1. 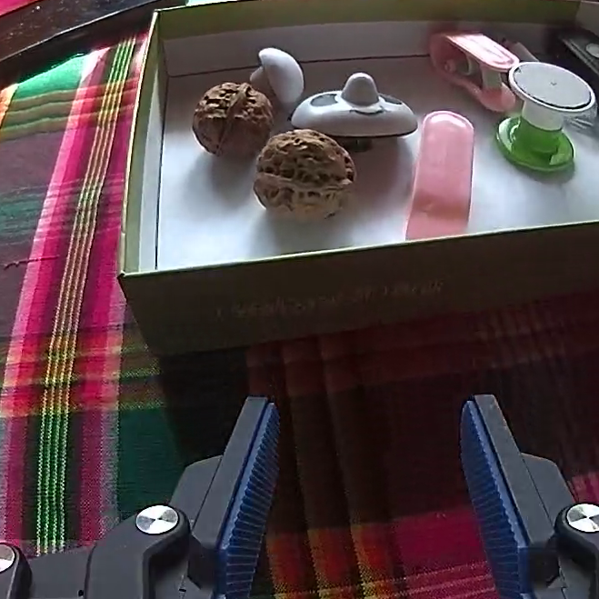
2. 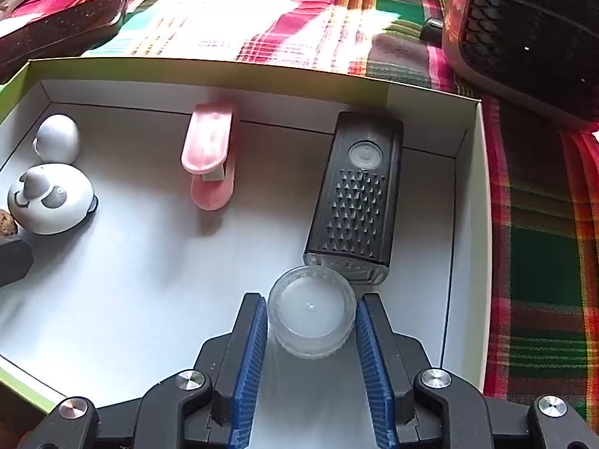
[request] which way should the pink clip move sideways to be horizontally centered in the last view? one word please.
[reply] right
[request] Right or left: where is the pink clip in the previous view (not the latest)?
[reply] right
